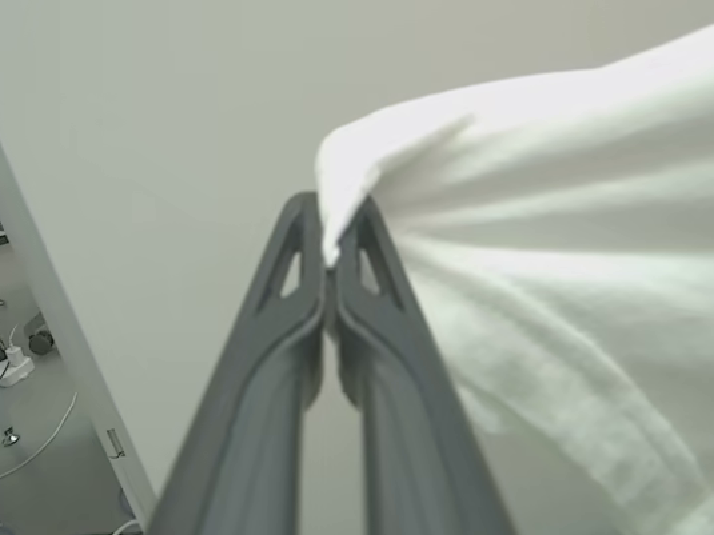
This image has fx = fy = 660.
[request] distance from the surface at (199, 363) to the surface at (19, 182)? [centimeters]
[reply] 22.2 cm.
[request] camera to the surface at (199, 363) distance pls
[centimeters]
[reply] 58.9 cm.
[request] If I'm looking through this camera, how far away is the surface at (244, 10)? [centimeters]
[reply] 42.7 cm.
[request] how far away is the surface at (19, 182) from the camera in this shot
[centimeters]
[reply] 47.1 cm.
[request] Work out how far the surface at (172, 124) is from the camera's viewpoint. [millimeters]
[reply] 469 mm.
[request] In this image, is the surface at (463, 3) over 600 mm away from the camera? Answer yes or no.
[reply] No.
